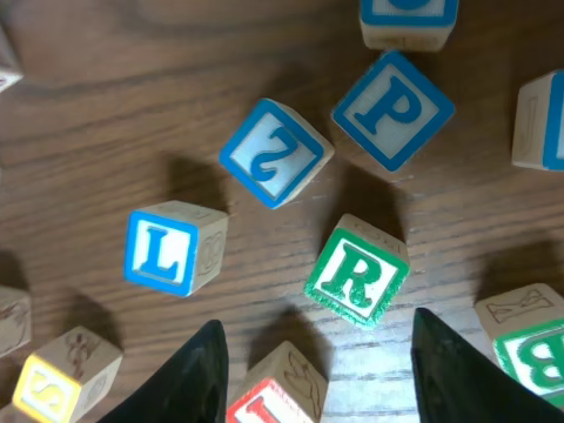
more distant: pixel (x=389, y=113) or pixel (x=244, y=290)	Pixel (x=244, y=290).
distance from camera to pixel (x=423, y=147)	15.1 cm.
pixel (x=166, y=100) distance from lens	17.7 cm.
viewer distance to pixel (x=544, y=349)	12.2 cm.
